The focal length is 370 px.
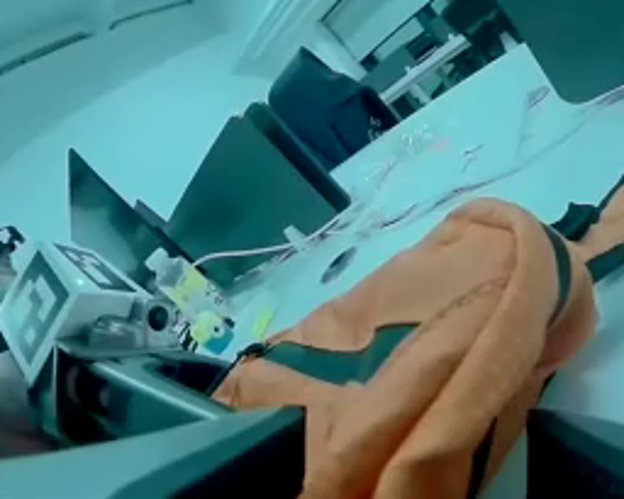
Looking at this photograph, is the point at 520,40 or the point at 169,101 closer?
the point at 520,40

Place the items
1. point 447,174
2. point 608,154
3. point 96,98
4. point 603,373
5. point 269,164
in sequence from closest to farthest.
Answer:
point 603,373
point 608,154
point 447,174
point 269,164
point 96,98

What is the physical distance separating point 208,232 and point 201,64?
142.47 inches

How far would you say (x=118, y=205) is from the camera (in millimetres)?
721

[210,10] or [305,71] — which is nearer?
[305,71]

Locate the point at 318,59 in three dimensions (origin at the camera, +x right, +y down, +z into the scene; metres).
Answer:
(0.000, -0.710, 1.299)

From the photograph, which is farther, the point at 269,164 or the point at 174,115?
the point at 174,115

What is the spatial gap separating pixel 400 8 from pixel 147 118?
2.679 metres

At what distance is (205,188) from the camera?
0.748 metres

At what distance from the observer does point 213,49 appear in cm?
390.1

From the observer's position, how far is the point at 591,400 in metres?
0.118

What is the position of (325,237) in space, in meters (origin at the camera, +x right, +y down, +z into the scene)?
(0.023, -0.021, 0.650)

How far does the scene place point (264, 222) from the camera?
2.361 feet

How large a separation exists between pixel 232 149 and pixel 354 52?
3899mm

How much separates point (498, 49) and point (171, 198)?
2873mm

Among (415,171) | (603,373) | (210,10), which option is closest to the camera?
(603,373)

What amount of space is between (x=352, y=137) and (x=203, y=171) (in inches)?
29.96

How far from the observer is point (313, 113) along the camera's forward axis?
4.461ft

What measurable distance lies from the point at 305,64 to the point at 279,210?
2.909 feet

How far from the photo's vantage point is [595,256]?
0.132 meters

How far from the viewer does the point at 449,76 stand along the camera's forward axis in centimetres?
327.4

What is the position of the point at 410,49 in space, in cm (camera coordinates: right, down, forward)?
(93.2, -204.8, 335.1)

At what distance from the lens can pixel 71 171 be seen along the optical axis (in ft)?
2.483
